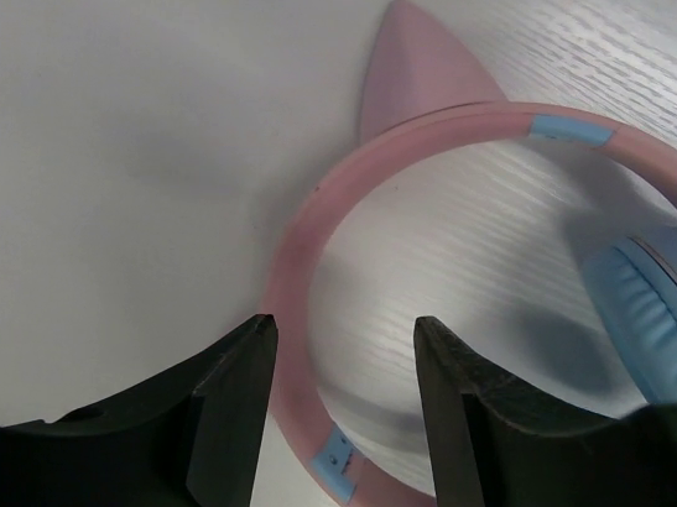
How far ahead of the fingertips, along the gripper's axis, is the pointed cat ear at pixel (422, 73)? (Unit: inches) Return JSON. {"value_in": 3.1}
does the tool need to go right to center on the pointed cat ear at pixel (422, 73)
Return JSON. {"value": true}
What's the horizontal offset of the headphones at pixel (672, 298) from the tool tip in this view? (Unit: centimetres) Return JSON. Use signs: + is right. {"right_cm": 9.1}
